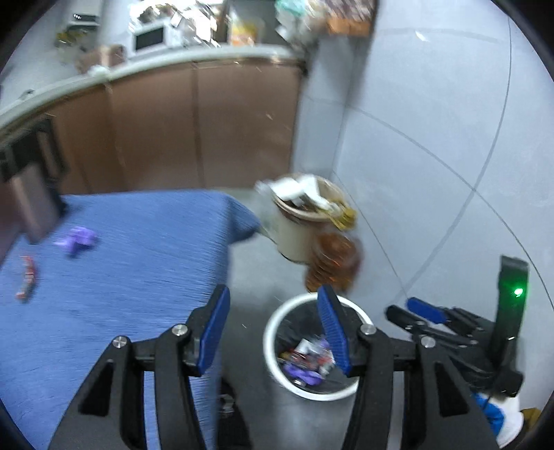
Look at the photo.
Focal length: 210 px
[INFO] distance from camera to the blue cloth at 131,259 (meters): 0.260
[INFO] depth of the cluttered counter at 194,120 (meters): 0.795
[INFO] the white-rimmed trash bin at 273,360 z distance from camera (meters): 0.353
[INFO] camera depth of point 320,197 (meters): 0.844
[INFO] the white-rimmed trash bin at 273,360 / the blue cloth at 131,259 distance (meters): 0.305
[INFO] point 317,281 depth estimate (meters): 0.715
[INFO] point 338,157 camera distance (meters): 0.805
